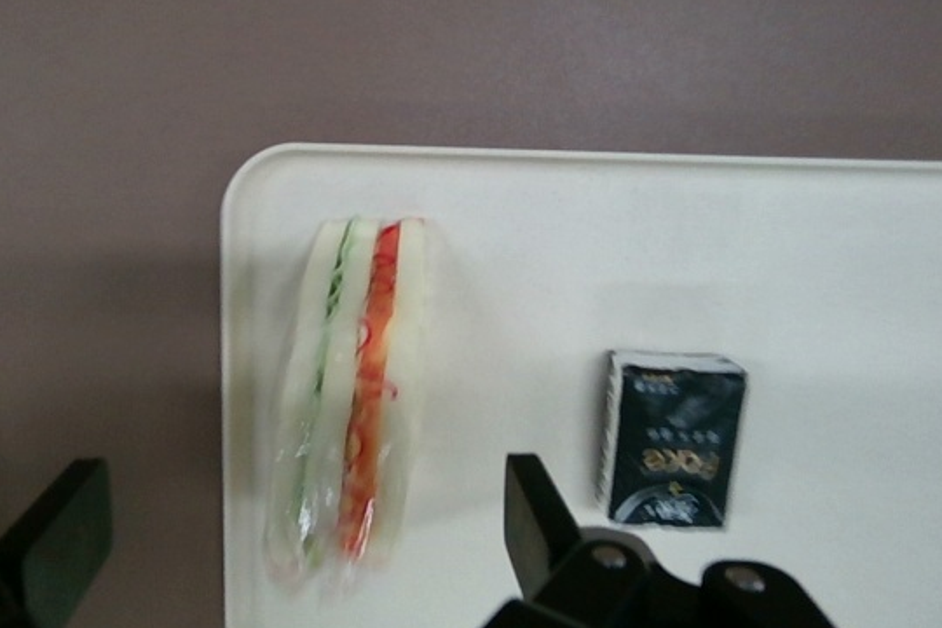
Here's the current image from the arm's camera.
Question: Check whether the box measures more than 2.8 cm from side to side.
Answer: Yes

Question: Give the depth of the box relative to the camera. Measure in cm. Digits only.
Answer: 29.3

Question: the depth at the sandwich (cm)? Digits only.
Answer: 25.7

